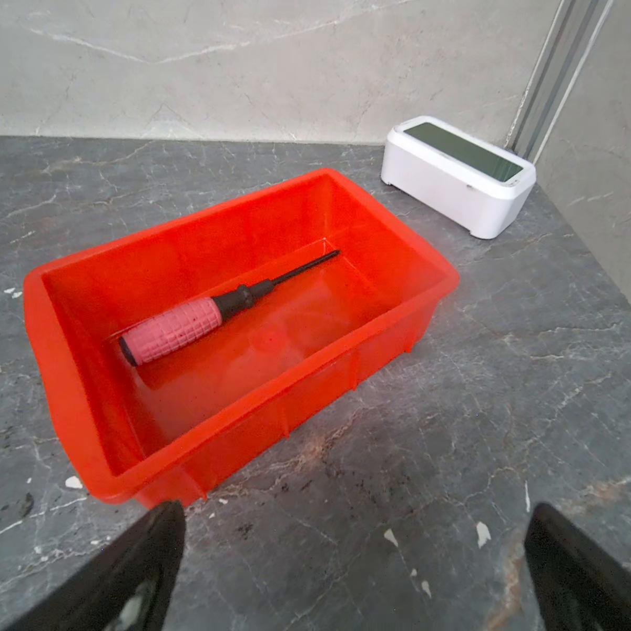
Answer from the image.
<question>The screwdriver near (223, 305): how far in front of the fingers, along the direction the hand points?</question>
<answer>15.1 centimetres or so.</answer>
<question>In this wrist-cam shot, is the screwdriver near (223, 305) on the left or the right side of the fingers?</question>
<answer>Easy: left.</answer>
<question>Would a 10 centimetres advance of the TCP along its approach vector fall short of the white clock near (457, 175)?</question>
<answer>Yes.</answer>
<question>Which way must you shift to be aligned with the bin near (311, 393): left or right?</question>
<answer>It's left for the bin near (311, 393).</answer>
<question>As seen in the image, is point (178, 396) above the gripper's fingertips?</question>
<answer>Yes.</answer>
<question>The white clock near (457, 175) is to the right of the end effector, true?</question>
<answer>Yes.</answer>
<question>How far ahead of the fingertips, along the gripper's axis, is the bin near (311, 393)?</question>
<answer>Still 8.9 centimetres.</answer>
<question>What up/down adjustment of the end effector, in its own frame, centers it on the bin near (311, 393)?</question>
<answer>Go 3.3 centimetres down.</answer>
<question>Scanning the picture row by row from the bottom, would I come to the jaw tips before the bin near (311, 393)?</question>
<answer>Yes.</answer>
